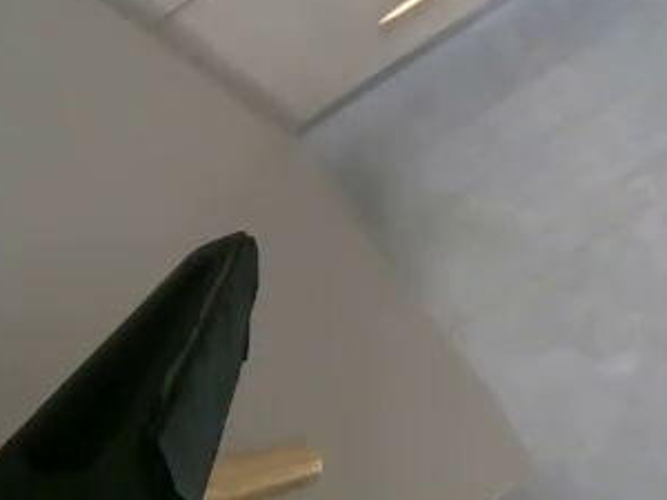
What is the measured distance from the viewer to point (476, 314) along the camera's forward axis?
0.737 meters

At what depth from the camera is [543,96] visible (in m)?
0.748

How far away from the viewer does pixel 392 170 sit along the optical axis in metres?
0.806

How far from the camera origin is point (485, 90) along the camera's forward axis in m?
0.776

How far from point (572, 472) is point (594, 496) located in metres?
0.031

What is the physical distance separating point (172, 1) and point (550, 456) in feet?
1.671

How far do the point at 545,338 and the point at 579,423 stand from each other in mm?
89

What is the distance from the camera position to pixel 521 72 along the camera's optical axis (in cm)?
76.3

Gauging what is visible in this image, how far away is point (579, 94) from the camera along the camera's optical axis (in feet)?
2.401

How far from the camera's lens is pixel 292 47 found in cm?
58.5

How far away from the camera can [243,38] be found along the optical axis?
0.553m

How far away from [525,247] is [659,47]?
24.9 cm

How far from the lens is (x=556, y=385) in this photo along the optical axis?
688mm

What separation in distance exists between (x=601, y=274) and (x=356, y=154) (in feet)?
0.996

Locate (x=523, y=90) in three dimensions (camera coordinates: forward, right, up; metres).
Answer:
(0.758, 0.203, 0.172)

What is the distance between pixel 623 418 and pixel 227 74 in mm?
467

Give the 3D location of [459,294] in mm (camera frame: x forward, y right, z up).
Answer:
(749, 132, -47)

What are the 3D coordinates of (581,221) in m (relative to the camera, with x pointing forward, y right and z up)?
(0.708, 0.252, 0.030)
